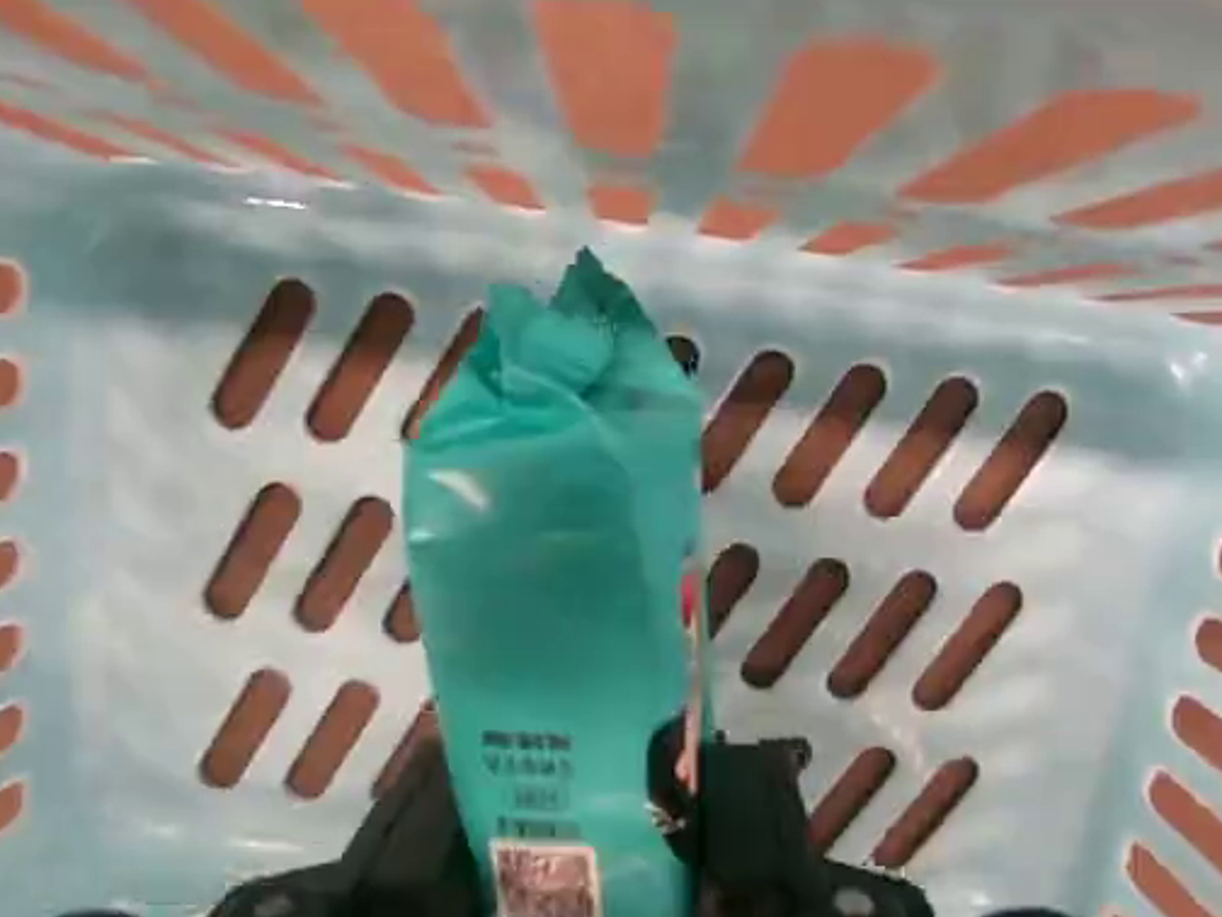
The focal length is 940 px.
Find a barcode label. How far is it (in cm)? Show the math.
Location: (546, 879)
Endpoints: (497, 887), (599, 893)
Apparent span = √((599 − 497)² + (893 − 887)²) = 102 px
Actual span ≈ 1.2 cm
Depth = focal length × actual span / apparent span = 940 × 1.2 / 102 = 11.1 cm
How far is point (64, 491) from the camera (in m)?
0.211
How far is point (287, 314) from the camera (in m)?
0.211
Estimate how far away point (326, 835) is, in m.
0.242
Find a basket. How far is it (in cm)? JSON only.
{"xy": [1017, 217], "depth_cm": 11.8}
